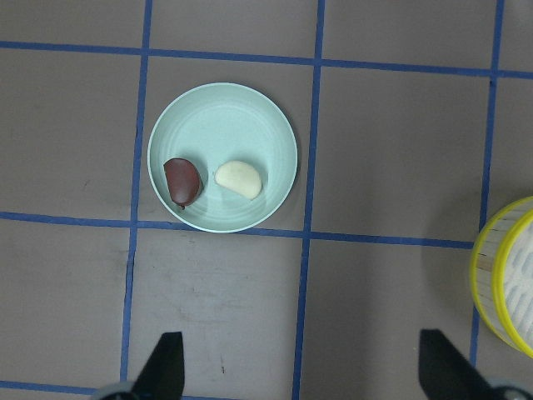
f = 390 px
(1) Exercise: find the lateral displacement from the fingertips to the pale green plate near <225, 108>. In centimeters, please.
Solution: 7.3 centimeters left.
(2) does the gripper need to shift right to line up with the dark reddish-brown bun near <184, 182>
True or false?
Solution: False.
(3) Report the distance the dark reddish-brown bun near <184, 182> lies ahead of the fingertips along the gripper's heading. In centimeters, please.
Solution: 34.9 centimeters.
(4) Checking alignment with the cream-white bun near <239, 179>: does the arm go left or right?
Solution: Left.
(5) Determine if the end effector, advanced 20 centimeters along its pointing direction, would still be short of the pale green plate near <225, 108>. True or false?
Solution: True.
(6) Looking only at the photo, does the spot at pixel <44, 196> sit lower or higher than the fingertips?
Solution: Higher.
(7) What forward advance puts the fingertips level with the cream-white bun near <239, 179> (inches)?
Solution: 13.6 inches.
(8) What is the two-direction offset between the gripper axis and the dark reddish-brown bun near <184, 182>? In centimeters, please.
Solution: 12.3 centimeters left, 4.5 centimeters up.
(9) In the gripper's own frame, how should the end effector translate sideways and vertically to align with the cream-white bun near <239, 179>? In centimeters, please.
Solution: 5.1 centimeters left, 4.9 centimeters up.
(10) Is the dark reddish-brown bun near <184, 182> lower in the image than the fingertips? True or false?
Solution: False.
